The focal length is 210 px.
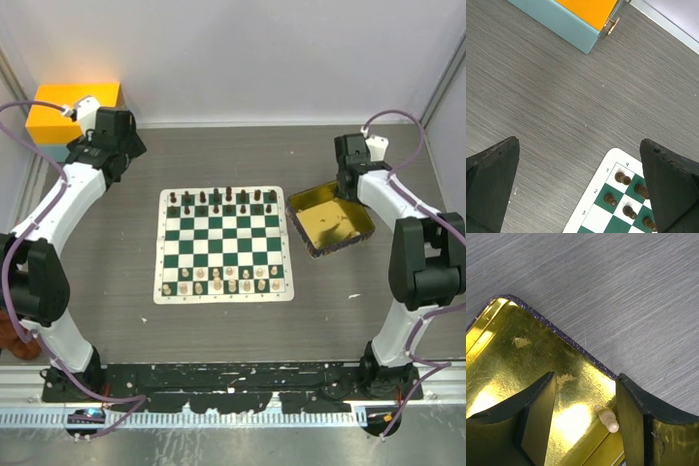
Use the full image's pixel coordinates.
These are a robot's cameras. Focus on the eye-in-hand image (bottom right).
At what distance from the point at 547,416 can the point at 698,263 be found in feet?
0.72

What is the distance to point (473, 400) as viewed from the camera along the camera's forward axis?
211mm

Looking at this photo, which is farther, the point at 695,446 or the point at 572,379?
the point at 572,379

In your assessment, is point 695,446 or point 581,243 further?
point 581,243

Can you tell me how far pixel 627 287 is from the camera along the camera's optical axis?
21.7cm

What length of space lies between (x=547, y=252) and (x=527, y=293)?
0.04 m

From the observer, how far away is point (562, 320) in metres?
0.21

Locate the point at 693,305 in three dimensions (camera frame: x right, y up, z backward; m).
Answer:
(0.122, 0.049, -0.228)

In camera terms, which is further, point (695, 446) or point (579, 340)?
point (579, 340)

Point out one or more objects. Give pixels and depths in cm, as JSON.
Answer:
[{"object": "gold tray", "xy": [506, 364], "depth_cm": 21.0}]

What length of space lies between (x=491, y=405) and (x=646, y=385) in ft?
0.55

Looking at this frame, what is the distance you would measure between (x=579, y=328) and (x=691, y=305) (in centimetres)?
12.7

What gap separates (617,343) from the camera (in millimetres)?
224

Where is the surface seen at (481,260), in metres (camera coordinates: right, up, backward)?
(-0.094, 0.082, -0.198)

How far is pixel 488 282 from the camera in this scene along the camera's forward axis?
7.92 inches

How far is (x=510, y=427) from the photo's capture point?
65mm

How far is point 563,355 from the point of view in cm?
21.5

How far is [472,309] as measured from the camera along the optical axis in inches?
7.99
